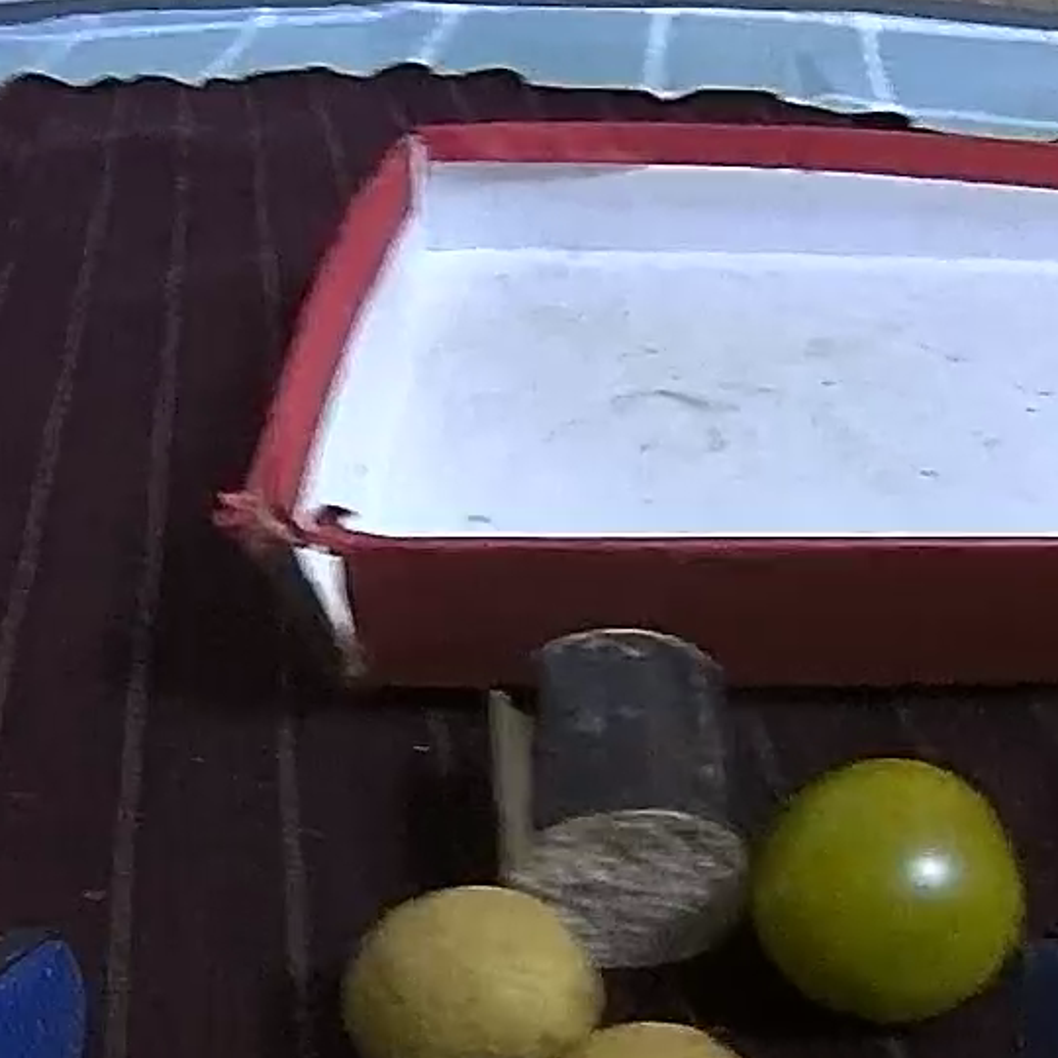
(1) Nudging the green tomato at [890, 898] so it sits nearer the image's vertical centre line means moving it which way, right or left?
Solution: left
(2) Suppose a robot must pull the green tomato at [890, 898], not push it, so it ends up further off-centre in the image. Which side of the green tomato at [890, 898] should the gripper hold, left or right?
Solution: right
